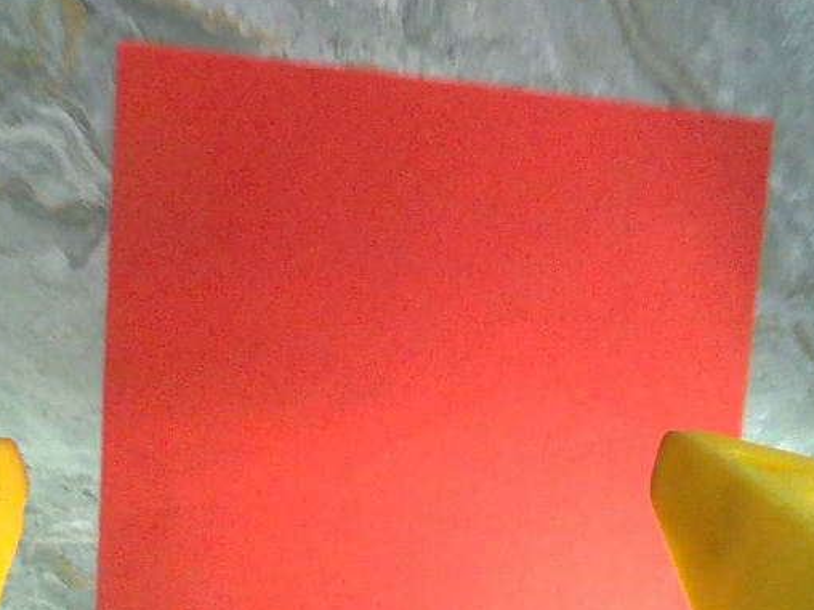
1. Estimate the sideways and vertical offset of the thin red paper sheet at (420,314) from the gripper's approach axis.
Shift 2.3cm right and 2.0cm down.
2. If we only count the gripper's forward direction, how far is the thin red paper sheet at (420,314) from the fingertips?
Estimated 7.5cm.
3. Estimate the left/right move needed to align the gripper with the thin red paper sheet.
Just about 2.3cm right.
